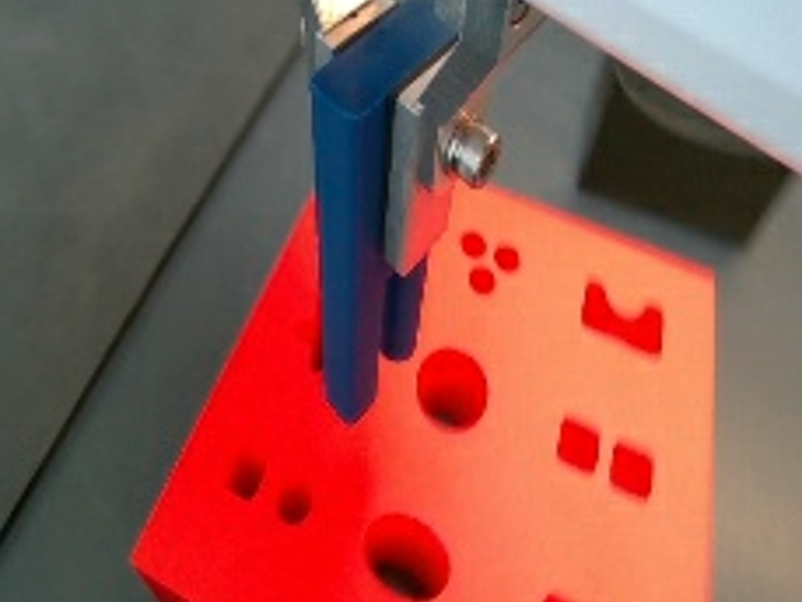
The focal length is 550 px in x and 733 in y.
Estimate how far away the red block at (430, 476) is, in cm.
25.3
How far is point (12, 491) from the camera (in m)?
0.286
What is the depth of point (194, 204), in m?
0.384
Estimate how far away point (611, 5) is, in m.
0.066
